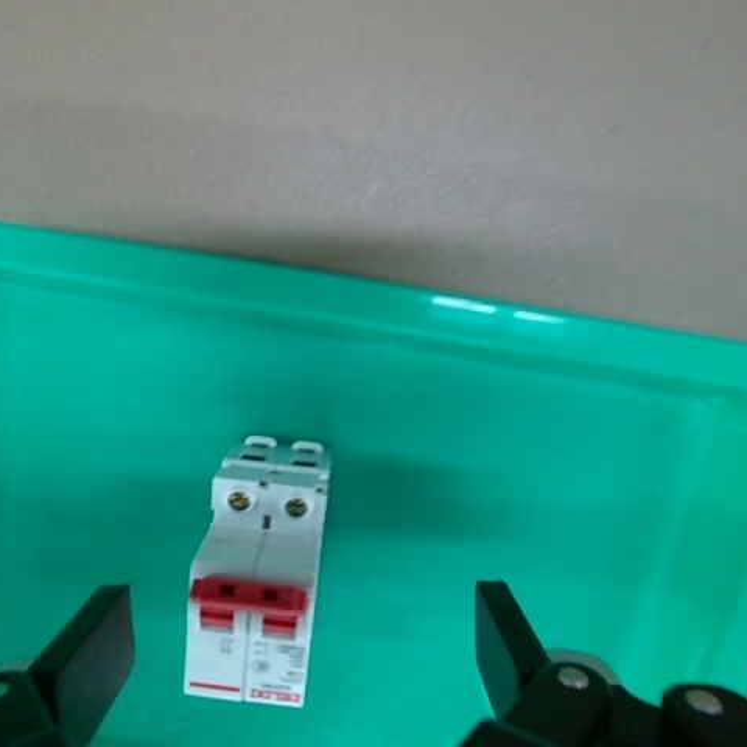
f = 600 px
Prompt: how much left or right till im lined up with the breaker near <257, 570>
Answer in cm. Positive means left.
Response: +1.3

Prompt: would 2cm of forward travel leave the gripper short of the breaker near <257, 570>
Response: No

